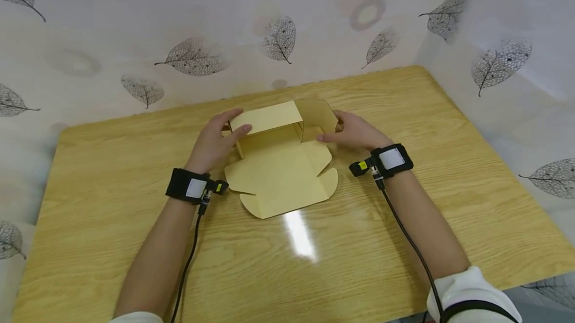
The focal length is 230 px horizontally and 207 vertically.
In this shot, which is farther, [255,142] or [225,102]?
[225,102]

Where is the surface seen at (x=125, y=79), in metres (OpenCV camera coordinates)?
(-0.345, -0.193, 0.478)

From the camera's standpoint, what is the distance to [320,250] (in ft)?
1.433

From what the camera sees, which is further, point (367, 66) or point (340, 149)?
point (367, 66)

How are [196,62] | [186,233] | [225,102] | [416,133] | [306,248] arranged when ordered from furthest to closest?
[225,102] > [416,133] > [196,62] > [306,248] > [186,233]

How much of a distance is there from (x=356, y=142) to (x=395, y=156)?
0.261 ft

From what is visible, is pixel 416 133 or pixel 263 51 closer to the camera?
pixel 263 51

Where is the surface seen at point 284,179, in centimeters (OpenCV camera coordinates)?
(-0.6, 4.3, 50.4)

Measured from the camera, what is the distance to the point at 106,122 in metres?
0.576

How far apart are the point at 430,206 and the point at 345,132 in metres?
0.201

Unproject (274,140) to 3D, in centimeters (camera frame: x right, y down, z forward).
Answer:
(-3.1, -5.5, 55.0)

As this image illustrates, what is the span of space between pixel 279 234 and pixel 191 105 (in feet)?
1.414

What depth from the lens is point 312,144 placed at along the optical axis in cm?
54.3

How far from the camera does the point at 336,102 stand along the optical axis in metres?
0.602

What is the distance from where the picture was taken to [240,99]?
0.610 m

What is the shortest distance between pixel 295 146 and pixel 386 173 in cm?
21.2

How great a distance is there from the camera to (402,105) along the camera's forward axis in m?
0.594

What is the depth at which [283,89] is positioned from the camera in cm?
63.0

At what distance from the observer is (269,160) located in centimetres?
52.8

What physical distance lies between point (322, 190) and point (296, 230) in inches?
4.12

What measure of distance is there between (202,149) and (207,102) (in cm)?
27.5

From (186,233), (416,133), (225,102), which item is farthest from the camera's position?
(225,102)

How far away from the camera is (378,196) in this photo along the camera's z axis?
48.7 cm
